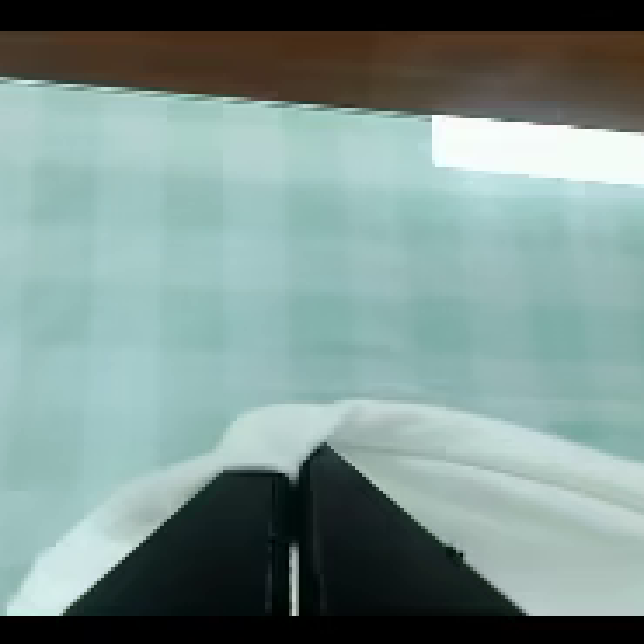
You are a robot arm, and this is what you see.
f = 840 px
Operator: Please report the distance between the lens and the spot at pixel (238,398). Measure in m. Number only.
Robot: 0.463
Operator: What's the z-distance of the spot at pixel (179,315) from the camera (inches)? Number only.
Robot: 18.7
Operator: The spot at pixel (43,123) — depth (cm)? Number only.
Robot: 50.0
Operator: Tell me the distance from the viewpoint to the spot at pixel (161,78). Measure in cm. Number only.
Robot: 52.4
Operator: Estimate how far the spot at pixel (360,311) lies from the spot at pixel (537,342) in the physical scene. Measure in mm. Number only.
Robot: 112
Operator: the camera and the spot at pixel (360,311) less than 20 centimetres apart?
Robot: No
